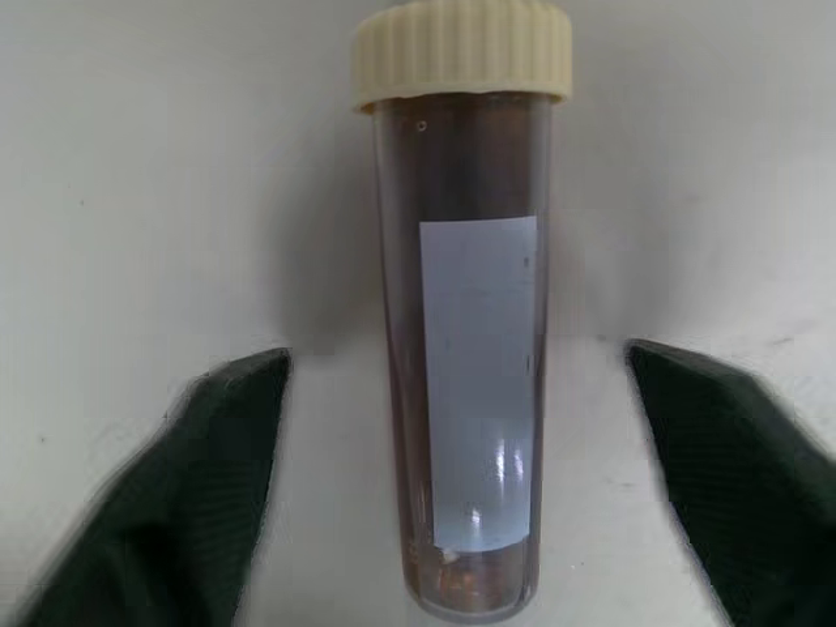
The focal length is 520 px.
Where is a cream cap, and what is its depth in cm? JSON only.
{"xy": [463, 52], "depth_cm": 6.7}
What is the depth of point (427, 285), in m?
0.078
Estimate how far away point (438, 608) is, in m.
0.100
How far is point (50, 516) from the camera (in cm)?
12.7
